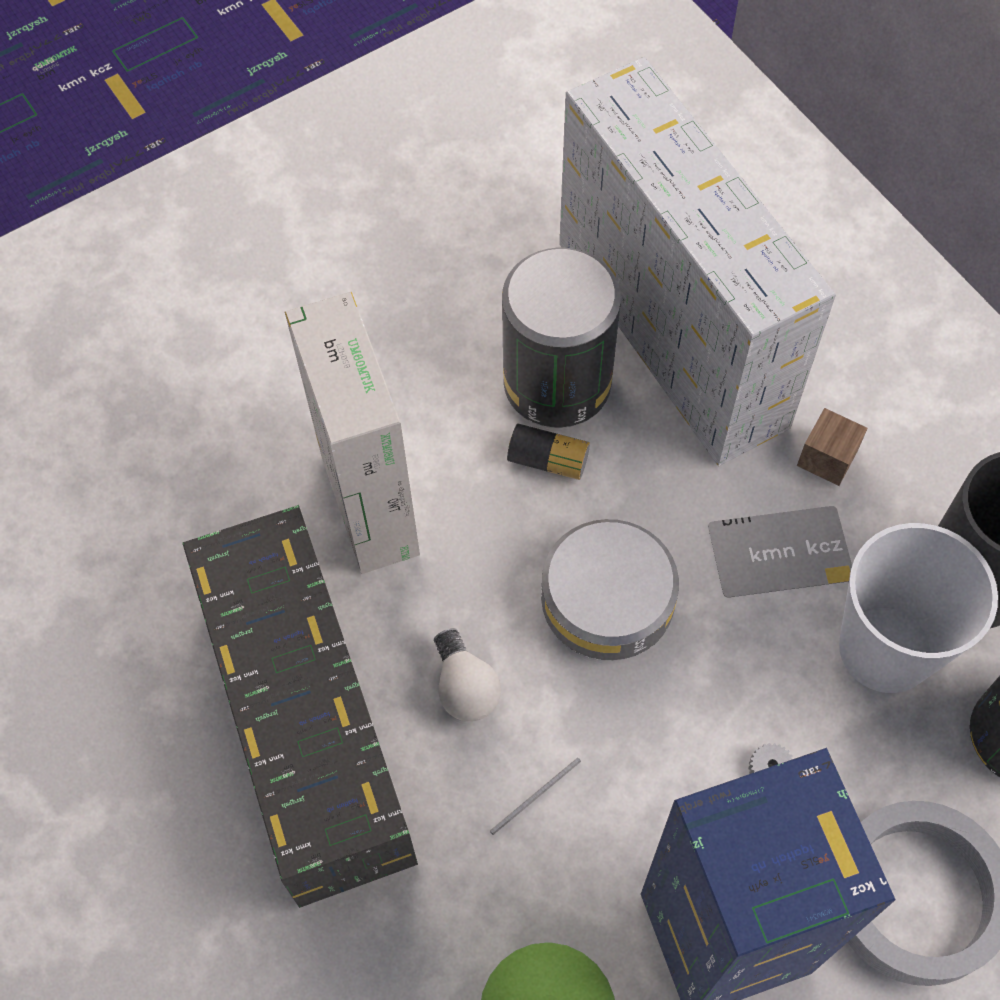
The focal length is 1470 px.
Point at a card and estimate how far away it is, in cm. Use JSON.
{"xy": [780, 551], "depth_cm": 95.2}
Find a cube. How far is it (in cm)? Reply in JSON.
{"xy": [831, 446], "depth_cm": 95.2}
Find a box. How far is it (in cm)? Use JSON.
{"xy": [356, 430], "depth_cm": 79.5}
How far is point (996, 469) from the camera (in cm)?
87.6
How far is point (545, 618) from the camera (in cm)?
93.0
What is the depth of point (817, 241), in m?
1.062
